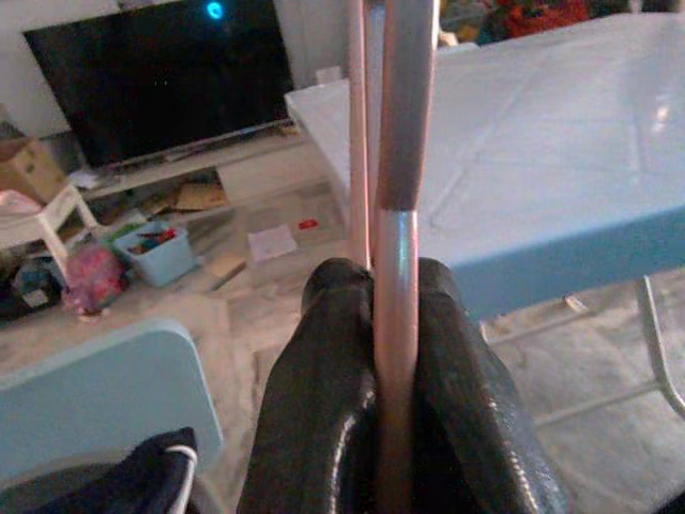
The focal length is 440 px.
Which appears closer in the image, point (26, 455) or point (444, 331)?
point (444, 331)

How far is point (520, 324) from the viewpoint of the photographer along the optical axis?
1215 mm

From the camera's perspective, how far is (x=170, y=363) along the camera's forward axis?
1.336 feet

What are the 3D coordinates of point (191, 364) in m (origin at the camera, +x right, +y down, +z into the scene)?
(-0.146, 0.104, 0.416)

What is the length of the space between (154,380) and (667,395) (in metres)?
0.902

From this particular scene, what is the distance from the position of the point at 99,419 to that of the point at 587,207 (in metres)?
0.425

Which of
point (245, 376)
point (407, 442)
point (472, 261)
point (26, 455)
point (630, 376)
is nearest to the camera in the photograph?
point (407, 442)

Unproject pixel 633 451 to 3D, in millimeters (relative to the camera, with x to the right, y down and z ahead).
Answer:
(581, 392, 864)

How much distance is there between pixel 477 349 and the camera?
0.063 m

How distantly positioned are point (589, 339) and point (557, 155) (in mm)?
975

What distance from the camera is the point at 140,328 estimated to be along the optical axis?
1.309 feet

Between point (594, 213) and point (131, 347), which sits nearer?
point (594, 213)

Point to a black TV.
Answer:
[162, 70]

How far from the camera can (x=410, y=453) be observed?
62mm

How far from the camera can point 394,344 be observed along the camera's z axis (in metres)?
0.062

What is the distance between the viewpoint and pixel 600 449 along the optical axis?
0.879m

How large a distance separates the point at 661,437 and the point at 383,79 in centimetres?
110.8

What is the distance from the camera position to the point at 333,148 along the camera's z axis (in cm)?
49.3
